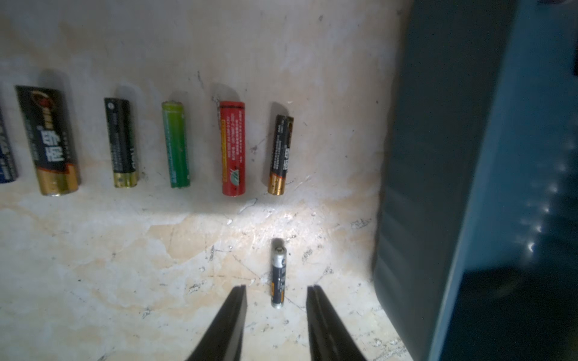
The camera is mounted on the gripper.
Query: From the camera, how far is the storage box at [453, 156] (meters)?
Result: 0.075 meters
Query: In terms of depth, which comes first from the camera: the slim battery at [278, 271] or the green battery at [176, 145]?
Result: The green battery
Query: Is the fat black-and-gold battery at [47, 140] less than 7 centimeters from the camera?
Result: No
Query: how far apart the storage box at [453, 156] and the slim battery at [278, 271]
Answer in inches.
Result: 4.3 inches
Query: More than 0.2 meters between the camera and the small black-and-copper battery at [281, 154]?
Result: No
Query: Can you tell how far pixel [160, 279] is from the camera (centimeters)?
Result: 13.5 centimeters
